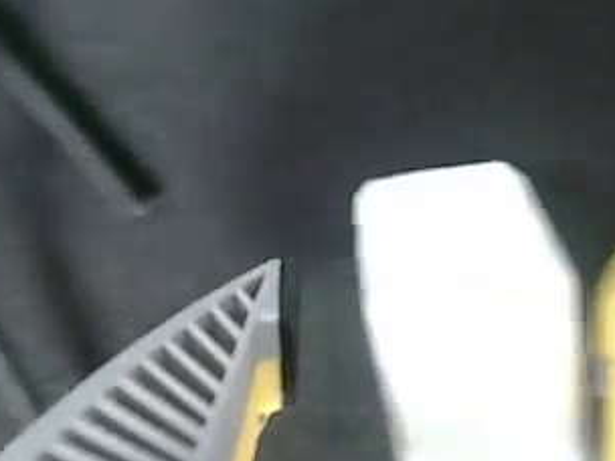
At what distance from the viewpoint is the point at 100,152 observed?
0.130 meters

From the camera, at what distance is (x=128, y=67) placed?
0.126 meters

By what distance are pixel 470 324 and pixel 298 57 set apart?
0.141ft

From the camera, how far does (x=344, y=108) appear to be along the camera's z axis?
0.125 m

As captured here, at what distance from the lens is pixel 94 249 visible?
0.135 metres

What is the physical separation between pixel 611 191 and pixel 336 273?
0.131ft

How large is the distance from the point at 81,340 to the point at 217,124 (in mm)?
40

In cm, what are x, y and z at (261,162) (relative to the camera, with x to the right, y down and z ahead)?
(-0.6, -0.9, 12.8)

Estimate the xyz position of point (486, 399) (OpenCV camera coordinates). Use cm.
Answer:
(2.0, 1.9, 10.6)

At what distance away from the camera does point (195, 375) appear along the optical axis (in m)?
0.104

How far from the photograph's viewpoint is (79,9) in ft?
0.406

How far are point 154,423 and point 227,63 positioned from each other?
1.98 inches

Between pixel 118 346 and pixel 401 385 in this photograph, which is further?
pixel 118 346

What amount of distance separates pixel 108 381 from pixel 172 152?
0.038 m

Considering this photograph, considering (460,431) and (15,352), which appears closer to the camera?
(460,431)

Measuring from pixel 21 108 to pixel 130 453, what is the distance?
0.057 m

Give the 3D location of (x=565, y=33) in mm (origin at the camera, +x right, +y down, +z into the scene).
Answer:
(34, -26, 118)

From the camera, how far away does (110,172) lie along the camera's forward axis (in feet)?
0.430

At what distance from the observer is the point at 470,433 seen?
4.20 inches

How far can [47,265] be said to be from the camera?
13.7 cm

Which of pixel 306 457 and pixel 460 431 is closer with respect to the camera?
pixel 460 431
